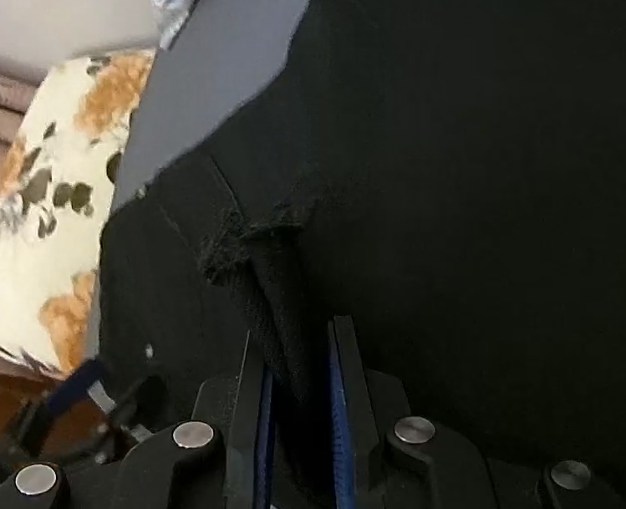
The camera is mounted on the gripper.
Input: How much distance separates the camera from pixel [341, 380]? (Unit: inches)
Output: roughly 3.8in
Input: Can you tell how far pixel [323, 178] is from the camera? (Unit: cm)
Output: roughly 19.3cm
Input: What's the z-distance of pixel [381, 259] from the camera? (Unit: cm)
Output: roughly 16.2cm
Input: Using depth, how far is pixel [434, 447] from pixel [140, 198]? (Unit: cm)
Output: roughly 28.9cm
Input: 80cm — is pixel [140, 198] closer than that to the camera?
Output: yes
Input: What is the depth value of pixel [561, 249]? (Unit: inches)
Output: roughly 4.4in
